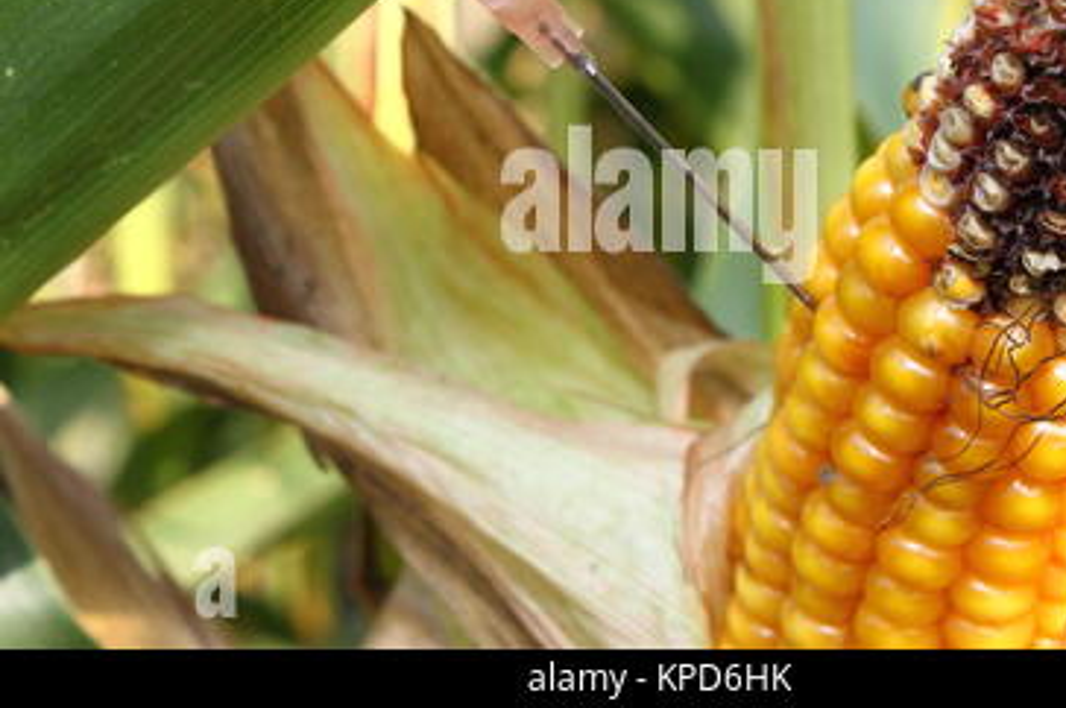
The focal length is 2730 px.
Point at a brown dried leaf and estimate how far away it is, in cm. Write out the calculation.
Location: (408, 261)
Endpoints: (226, 138), (642, 416)
Apparent size = sqrt((642 - 226)^2 + (416 - 138)^2) = 500 px
Actual size ≈ 6.2 cm
Depth = focal length * actual size / apparent size = 2730 * 6.2 / 500 = 33.9 cm
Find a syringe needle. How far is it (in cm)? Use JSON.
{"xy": [566, 45], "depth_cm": 27.9}
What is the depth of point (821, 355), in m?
0.280
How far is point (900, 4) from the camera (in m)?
0.458
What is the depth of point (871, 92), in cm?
44.9
